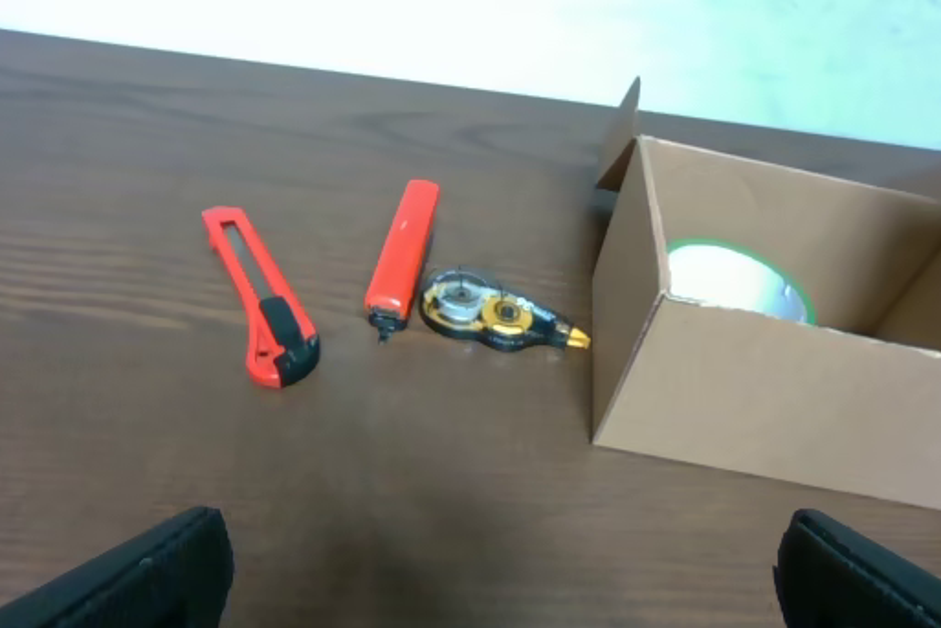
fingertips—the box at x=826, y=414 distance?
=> That's about 8.5 in.
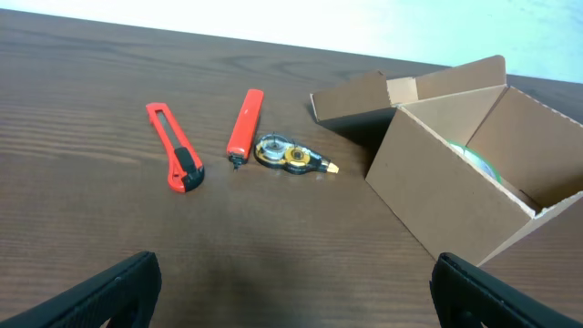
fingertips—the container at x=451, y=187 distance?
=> That's about 7.6 in.
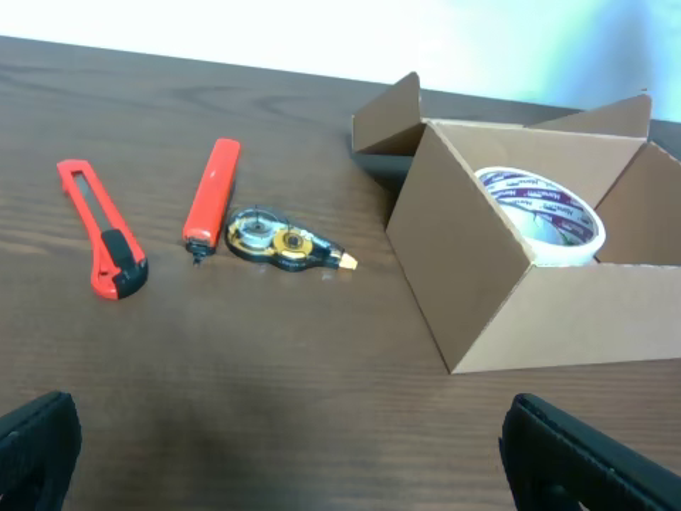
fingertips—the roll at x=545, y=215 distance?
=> That's about 11.3 in.
